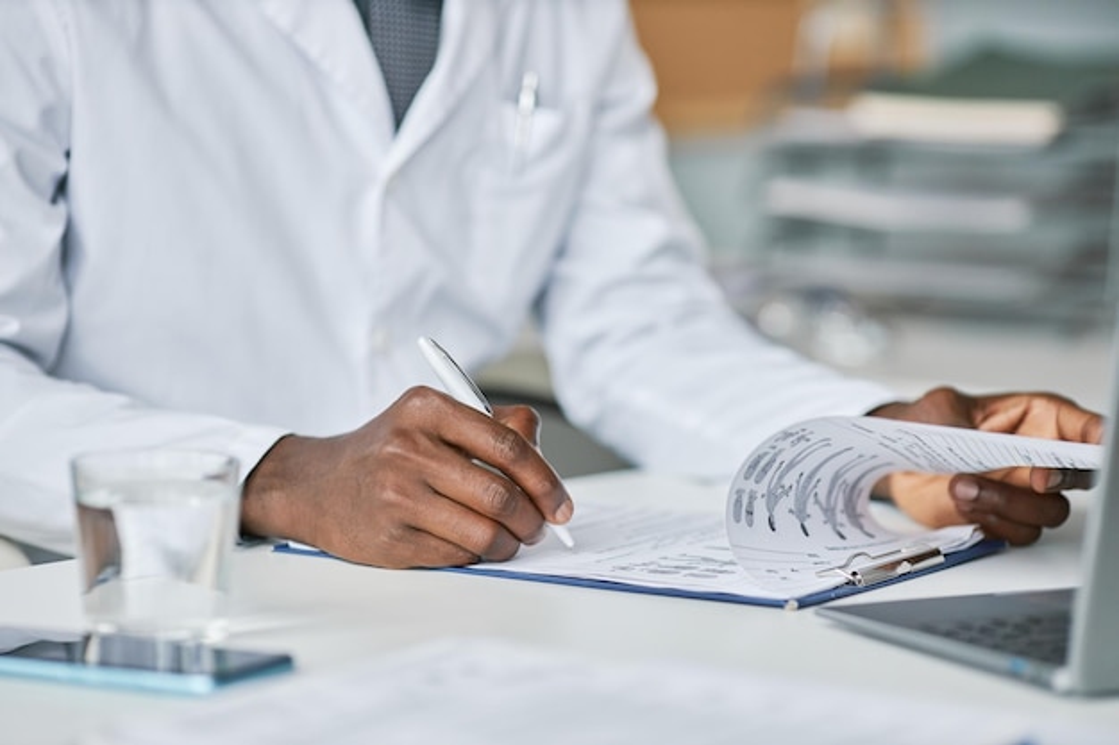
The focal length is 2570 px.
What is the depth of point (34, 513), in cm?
135.8
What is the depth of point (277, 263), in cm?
158.8
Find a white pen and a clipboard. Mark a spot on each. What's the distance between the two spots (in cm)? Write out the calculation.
White pen: at (471, 399), depth ≈ 126.7 cm
Clipboard: at (853, 577), depth ≈ 118.9 cm
Difference across the image ≈ 19.8 cm
Depth difference = 126.7 − 118.9 = 7.8 cm
Total distance = √(difference across the image² + depth difference²) = √(19.8² + 7.8²) = 21.3 cm
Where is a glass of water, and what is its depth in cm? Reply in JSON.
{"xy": [156, 540], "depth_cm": 105.6}
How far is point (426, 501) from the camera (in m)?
1.215
